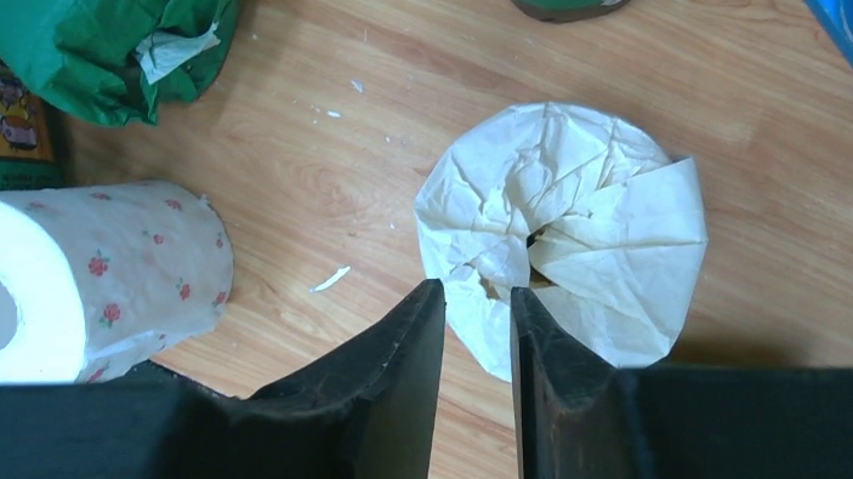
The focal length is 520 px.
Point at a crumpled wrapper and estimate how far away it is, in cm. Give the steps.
Position in the image: (569, 221)
Edges: (421, 253), (704, 221)
Size in the image = sqrt((704 - 421)^2 + (253 - 221)^2) = 285 px
Physical size ≈ 10.9 cm
Distance from the camera = focal length * physical size / size in the image = 520 * 10.9 / 285 = 19.9 cm
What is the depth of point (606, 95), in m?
0.305
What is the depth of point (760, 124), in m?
0.297
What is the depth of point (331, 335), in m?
0.347
